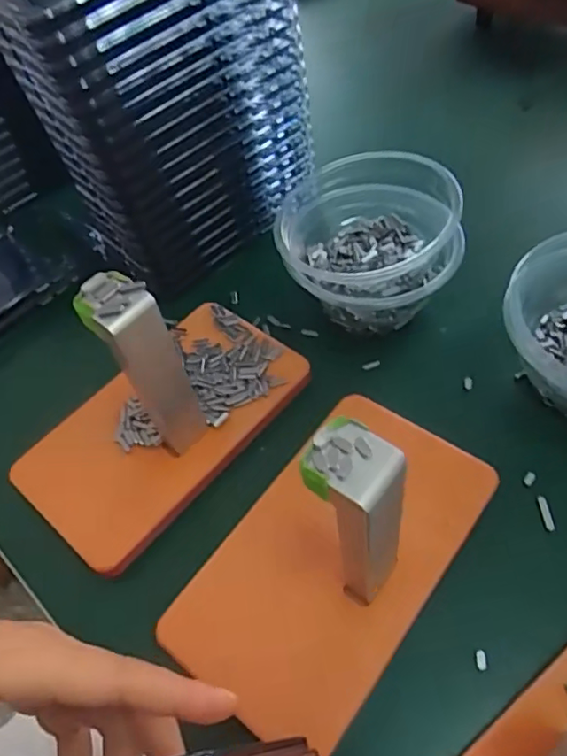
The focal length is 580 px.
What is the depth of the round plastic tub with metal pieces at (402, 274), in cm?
38.3
